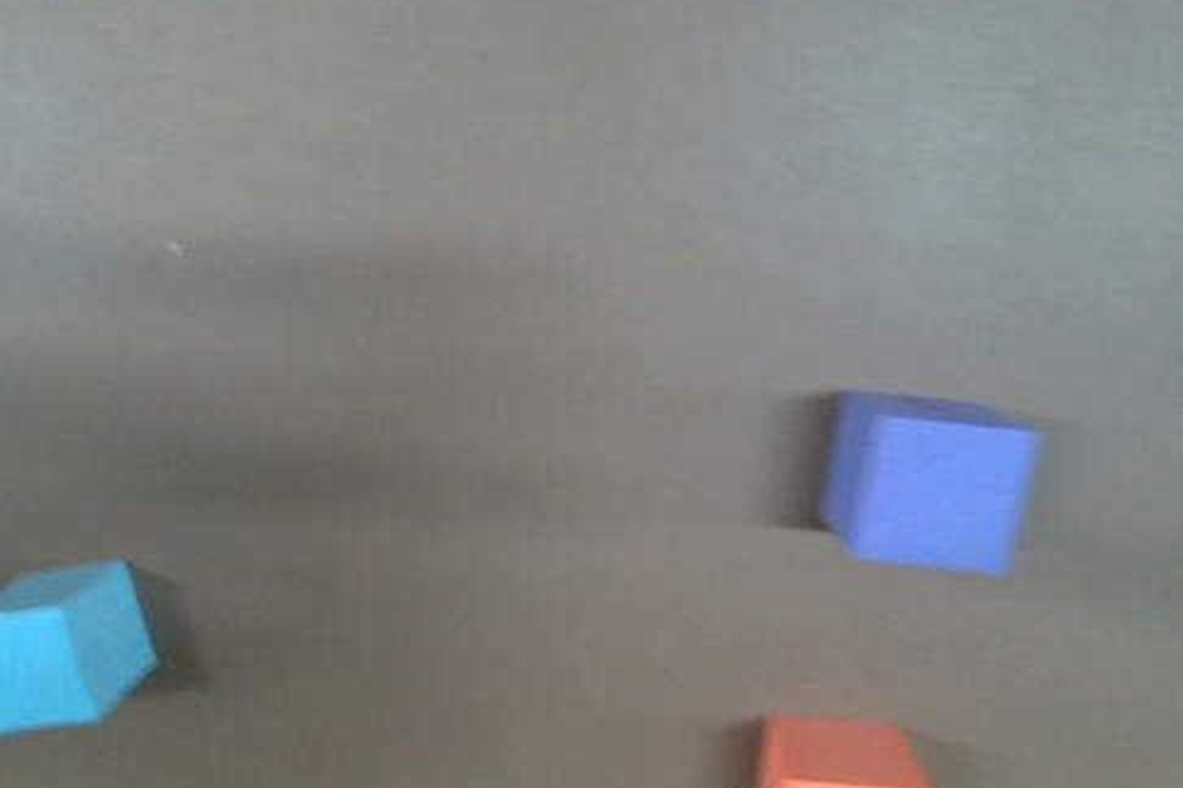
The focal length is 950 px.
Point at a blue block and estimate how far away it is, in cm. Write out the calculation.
Position in the image: (928, 484)
Endpoints: (829, 466), (1024, 498)
Size in pixels = sqrt((1024 - 829)^2 + (498 - 466)^2) = 198 px
Actual size ≈ 8.1 cm
Depth = focal length * actual size / size in pixels = 950 * 8.1 / 198 = 38.9 cm
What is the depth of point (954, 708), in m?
0.461
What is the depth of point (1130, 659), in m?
0.443
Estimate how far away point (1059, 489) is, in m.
0.425
